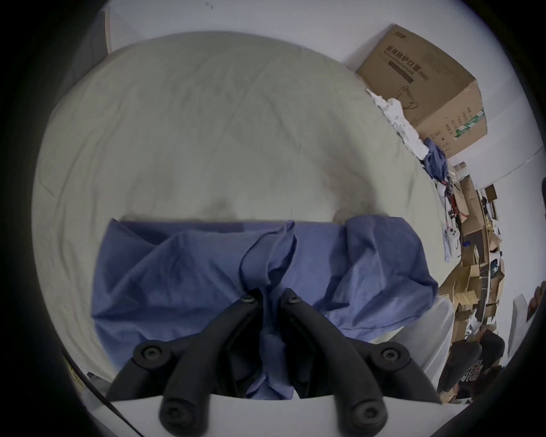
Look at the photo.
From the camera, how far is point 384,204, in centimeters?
about 26 centimeters

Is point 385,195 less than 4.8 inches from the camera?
nope

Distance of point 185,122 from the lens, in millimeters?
about 180 millimeters

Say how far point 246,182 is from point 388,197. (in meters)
about 0.28 meters

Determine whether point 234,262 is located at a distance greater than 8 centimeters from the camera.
yep

